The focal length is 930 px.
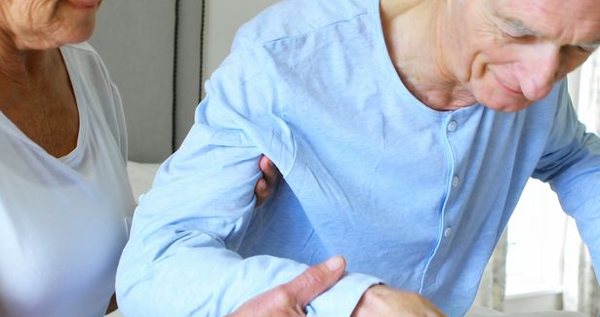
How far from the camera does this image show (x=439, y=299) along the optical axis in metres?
1.39

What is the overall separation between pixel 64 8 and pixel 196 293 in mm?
482

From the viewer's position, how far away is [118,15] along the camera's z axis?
3192 mm

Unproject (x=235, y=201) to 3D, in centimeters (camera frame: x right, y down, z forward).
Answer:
(-8, 5, 115)

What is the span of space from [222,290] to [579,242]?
426 cm

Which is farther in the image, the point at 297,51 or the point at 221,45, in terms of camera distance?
the point at 221,45

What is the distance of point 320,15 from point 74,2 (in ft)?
1.11

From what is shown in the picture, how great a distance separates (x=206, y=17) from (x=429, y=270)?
2451 mm

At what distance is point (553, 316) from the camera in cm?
260

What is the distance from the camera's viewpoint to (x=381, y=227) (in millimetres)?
1265

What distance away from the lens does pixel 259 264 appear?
1.01 m

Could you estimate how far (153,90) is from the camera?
3.35m

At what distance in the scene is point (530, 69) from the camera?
3.63ft

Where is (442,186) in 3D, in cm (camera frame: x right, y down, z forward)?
(20, 4, 128)

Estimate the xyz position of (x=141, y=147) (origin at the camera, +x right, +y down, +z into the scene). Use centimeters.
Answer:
(-57, -4, 336)

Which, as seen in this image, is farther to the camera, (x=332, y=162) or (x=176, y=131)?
(x=176, y=131)

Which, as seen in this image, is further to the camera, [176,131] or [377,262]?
[176,131]

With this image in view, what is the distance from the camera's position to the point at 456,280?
4.59 feet

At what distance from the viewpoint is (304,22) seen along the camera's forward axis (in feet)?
4.09

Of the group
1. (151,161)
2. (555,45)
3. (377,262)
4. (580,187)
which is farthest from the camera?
(151,161)

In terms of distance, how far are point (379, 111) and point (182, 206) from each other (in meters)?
0.30

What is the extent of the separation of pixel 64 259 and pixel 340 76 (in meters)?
0.45

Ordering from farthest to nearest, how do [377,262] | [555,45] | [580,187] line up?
[580,187]
[377,262]
[555,45]
